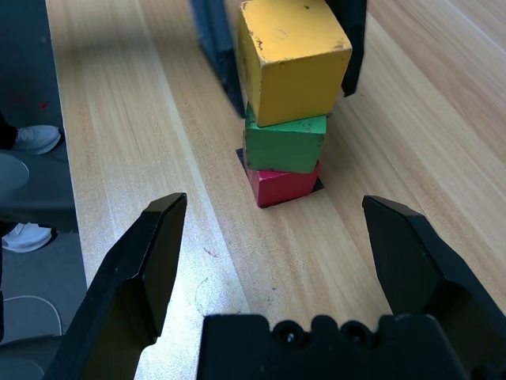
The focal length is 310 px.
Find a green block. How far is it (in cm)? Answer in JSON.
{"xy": [285, 146], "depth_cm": 16.8}
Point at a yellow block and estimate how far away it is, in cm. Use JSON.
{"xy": [294, 45], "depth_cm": 12.4}
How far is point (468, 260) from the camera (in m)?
0.199
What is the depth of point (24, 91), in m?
1.258
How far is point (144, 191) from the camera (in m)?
0.230
